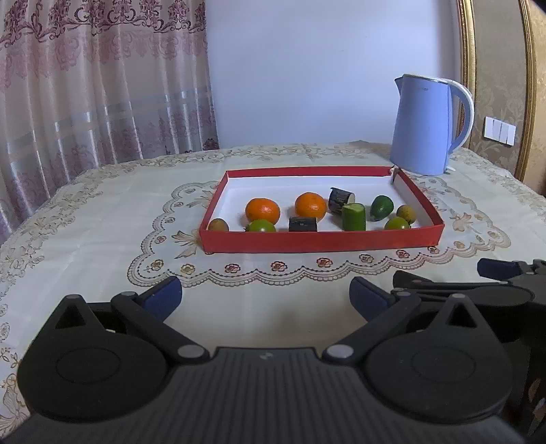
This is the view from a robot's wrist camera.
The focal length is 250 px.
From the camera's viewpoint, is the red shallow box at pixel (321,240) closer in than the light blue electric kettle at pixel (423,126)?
yep
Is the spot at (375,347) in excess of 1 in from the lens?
yep
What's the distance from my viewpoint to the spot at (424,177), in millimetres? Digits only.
480
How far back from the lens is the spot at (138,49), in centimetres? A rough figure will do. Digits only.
75
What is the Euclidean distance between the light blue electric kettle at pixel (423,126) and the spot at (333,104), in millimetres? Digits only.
679
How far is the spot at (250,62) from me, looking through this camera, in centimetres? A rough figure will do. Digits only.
107
